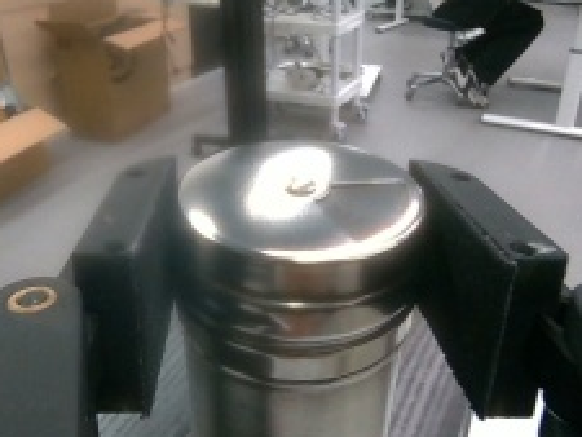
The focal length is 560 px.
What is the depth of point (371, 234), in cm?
7.4
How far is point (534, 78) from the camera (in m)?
3.269
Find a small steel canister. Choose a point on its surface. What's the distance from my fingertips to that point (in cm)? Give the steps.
Where the fingertips would meet: at (288, 217), depth ≈ 11.2 cm
Small steel canister: at (301, 210), depth ≈ 7.9 cm
Forward = object depth - fingertip depth = 7.9 - 11.2 = -3.3 cm
Right of the fingertips ≈ -0.1 cm
Down from the fingertips ≈ -0.3 cm
Total distance = √(forward² + right² + down²) = √((-3.3)² + (-0.1)² + (-0.3)²) = 3.3 cm
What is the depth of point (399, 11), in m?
4.814
